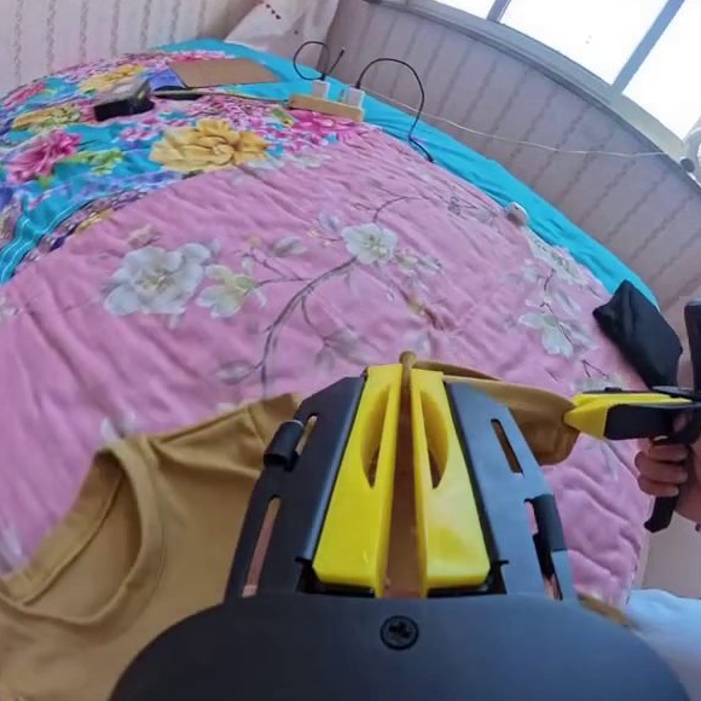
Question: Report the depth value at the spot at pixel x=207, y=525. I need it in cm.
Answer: Estimated at 28 centimeters.

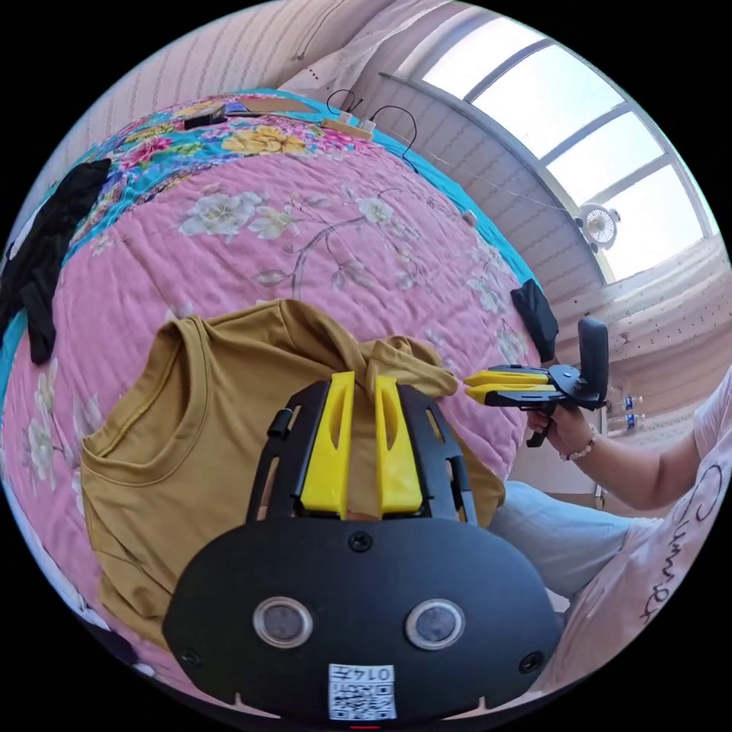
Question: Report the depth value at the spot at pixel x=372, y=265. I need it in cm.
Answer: Estimated at 37 centimeters.

